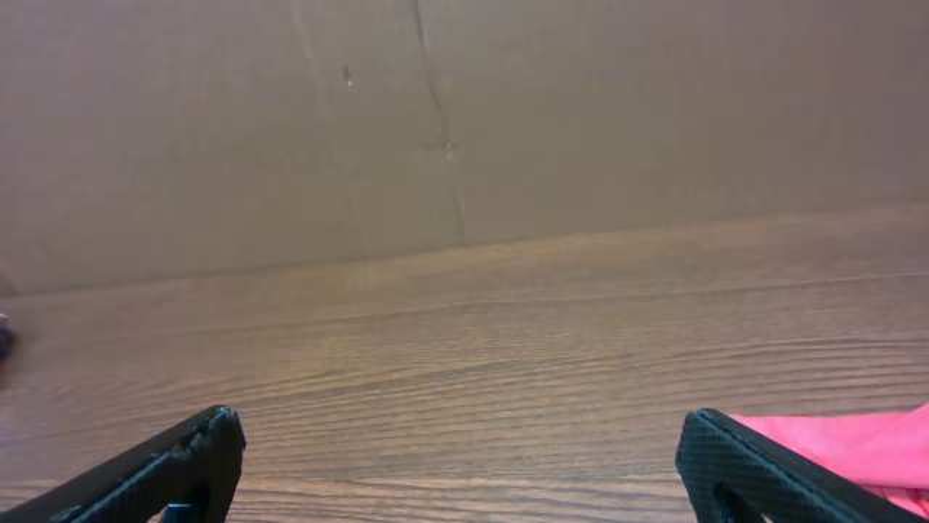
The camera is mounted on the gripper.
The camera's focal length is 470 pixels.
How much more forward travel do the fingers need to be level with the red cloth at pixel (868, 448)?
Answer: It's 12.8 centimetres.
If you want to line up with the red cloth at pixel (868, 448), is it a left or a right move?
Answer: The answer is right.
